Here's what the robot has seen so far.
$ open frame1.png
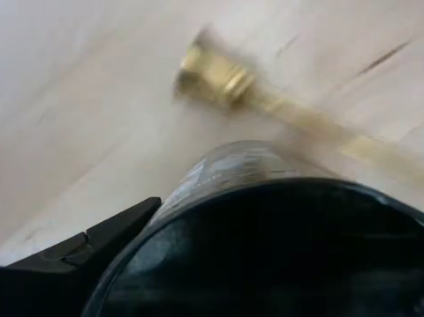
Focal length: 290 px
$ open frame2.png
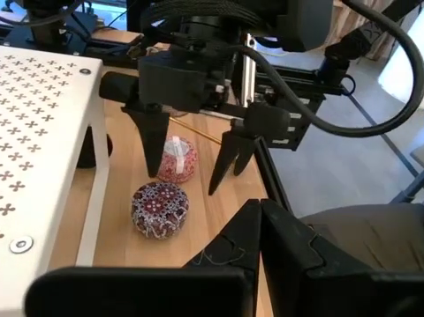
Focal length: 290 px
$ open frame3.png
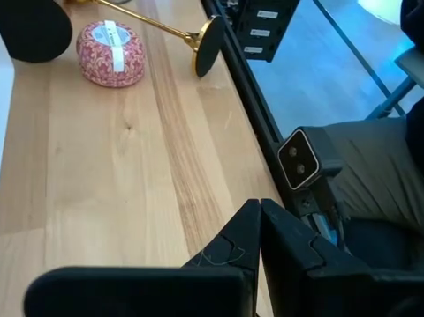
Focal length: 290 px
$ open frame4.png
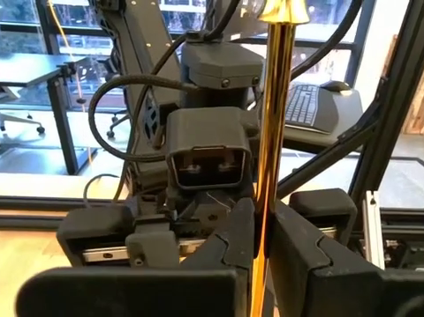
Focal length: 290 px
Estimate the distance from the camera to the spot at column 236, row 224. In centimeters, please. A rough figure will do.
approx. 8 cm
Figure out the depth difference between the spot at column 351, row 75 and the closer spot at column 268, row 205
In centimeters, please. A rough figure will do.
approx. 302 cm
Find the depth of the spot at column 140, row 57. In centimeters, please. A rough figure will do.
approx. 33 cm
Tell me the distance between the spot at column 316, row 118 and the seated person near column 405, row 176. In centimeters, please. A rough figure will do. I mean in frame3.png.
approx. 110 cm
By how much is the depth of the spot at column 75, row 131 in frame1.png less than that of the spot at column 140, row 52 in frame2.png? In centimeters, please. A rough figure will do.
41 cm
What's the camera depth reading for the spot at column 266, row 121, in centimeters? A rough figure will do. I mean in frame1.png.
approx. 15 cm
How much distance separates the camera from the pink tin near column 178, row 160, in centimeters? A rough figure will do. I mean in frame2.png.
approx. 38 cm
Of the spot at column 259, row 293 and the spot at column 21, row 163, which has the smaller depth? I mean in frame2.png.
the spot at column 21, row 163
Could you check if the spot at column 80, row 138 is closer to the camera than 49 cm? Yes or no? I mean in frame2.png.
yes
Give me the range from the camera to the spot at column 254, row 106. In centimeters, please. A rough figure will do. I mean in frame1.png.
approx. 15 cm
